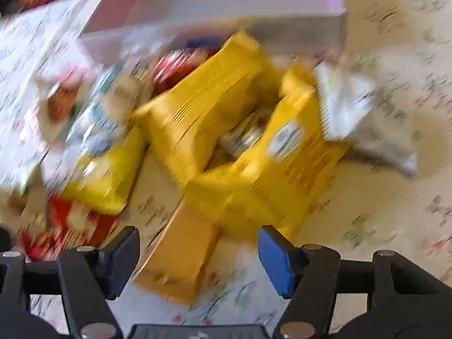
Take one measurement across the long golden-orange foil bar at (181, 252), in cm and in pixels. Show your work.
Real span ≈ 3.7 cm
Edge pixels: (155, 239), (207, 266)
Span in pixels = √((207 - 155)² + (266 - 239)²) = 59 px
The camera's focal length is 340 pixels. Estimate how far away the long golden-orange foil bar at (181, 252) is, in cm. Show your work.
Distance = focal length × real span / span in pixels = 340 × 3.7 / 59 = 21.3 cm
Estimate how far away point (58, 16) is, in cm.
47.0
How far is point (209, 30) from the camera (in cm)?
27.9
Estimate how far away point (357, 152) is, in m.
0.221
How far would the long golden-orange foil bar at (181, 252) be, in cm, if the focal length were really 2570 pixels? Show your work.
Distance = focal length × real span / span in pixels = 2570 × 3.7 / 59 = 161.2 cm
